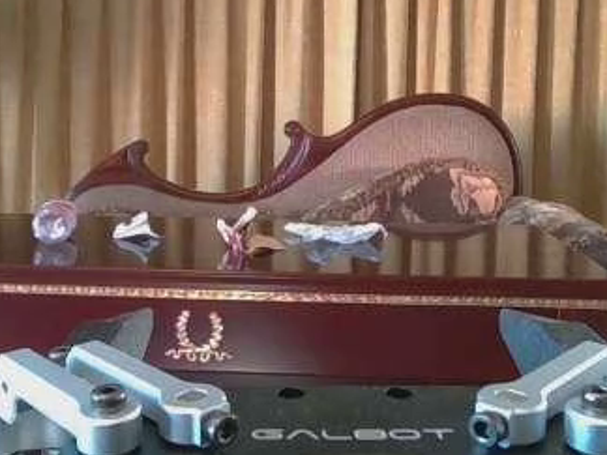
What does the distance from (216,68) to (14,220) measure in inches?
72.66

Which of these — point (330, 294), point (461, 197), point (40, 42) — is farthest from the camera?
point (40, 42)

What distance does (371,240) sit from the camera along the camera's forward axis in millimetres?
1271

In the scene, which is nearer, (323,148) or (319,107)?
(323,148)

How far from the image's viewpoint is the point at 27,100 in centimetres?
316.9

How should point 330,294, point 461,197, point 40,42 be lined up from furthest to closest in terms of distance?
point 40,42 > point 461,197 > point 330,294

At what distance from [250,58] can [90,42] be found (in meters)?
0.703

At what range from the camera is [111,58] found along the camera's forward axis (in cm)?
313.3

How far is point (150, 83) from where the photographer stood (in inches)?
123.95

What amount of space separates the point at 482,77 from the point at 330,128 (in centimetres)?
69.7

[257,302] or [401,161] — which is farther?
[401,161]

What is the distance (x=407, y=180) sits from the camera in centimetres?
238.6

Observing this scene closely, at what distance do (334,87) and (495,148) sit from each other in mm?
810

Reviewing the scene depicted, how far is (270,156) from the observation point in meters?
3.177

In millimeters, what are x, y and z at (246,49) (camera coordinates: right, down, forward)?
(-246, -769, 3104)

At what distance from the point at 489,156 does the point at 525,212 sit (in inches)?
13.87

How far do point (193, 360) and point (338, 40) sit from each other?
2.238 meters

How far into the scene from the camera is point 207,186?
3199 mm

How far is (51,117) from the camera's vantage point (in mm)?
3181

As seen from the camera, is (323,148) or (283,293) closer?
(283,293)

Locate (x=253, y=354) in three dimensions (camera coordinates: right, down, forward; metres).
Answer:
(-0.071, 0.181, 1.078)

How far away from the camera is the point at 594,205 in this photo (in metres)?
3.208

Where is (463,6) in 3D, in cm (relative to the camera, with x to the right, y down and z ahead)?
(69.3, -95.7, 310.2)
